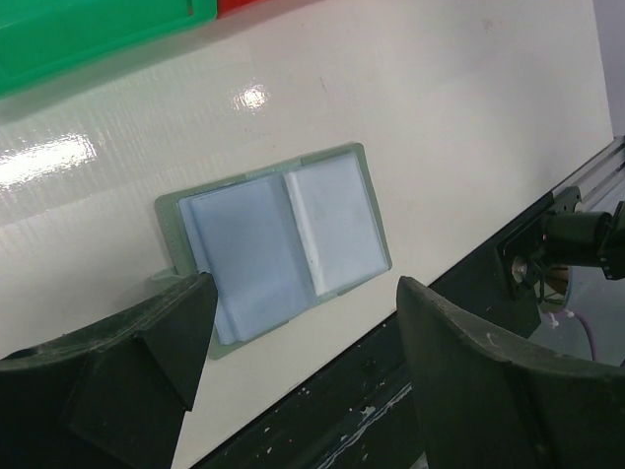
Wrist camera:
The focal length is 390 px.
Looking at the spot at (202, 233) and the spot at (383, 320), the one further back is the spot at (383, 320).
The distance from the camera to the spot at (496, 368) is 6.4 centimeters.
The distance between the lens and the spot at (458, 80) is 36.9 centimeters.
